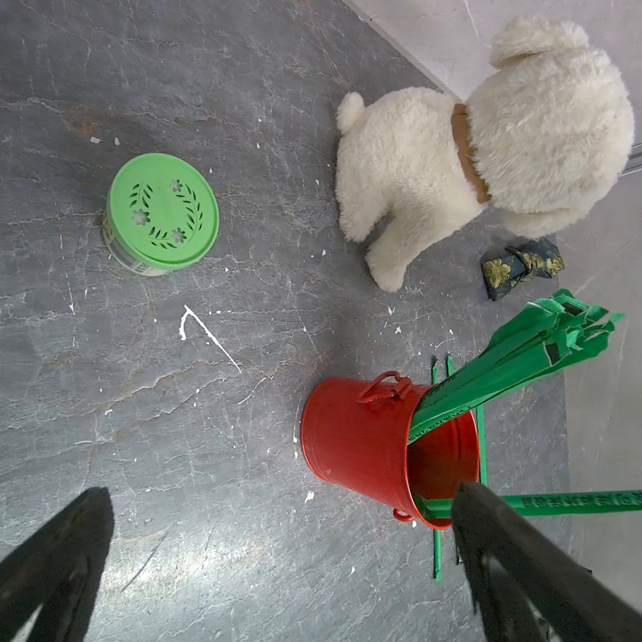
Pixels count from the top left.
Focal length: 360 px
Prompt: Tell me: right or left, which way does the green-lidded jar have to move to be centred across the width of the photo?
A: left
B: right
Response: B

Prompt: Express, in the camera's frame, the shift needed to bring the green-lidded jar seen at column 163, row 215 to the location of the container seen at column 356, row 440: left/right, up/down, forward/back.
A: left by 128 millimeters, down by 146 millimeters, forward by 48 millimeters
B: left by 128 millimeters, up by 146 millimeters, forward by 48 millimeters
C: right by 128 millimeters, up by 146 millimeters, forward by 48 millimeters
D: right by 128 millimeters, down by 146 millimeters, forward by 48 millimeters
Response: D

